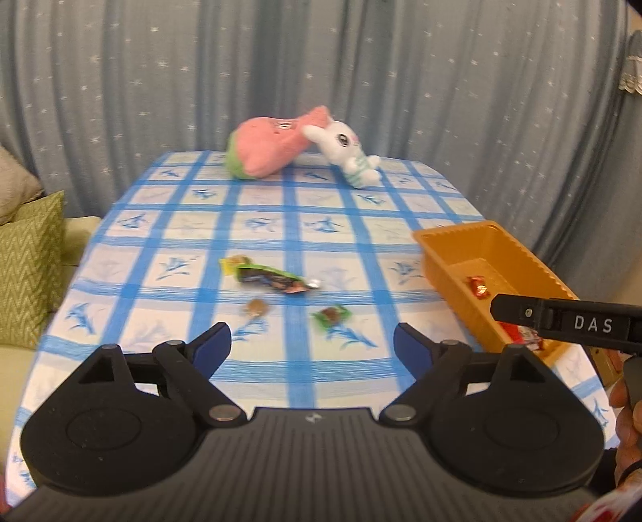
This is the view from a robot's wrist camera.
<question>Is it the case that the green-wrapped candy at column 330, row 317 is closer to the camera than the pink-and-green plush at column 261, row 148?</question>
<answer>yes</answer>
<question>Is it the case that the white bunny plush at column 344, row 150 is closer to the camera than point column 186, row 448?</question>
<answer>no</answer>
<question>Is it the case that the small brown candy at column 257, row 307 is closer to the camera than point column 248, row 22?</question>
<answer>yes</answer>
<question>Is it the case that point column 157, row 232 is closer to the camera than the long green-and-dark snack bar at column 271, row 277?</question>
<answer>no</answer>
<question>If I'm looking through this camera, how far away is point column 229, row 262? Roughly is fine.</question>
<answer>About 0.43 metres.</answer>
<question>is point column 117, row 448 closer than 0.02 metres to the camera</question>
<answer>no</answer>
